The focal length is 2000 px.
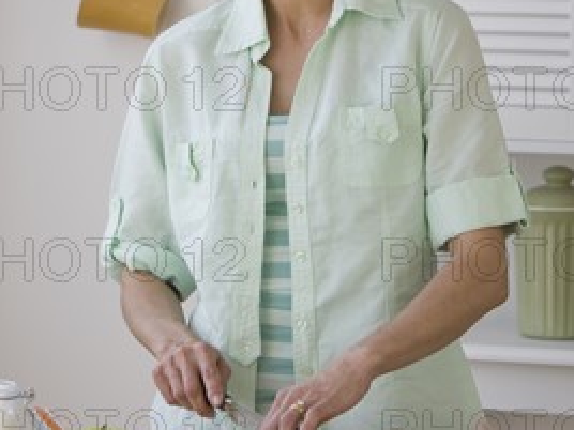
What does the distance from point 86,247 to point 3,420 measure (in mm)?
2016

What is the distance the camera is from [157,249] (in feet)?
8.72

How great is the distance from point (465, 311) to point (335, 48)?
15.1 inches

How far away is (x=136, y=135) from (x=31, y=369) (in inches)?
66.7

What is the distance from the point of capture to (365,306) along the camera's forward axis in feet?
8.45

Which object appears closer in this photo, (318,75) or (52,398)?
(318,75)

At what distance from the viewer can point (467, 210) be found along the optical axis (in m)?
2.50

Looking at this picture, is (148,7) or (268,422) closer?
(268,422)

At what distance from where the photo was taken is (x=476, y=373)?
3.82 metres

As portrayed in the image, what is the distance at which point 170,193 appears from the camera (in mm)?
2676

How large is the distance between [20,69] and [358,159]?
5.92ft

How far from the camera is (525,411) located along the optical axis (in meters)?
3.78

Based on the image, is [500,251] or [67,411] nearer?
[500,251]

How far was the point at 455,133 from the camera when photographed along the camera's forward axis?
2514 mm

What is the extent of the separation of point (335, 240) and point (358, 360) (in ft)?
0.71

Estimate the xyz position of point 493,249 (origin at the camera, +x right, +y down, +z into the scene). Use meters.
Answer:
(0.25, 0.04, 2.49)

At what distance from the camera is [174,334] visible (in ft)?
8.37

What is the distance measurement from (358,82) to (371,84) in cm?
2

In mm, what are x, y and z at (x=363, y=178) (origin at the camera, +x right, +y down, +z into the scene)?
(96, -46, 2550)

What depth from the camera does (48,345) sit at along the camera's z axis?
427cm

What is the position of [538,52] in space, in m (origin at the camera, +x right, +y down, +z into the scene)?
(0.47, -0.31, 3.80)
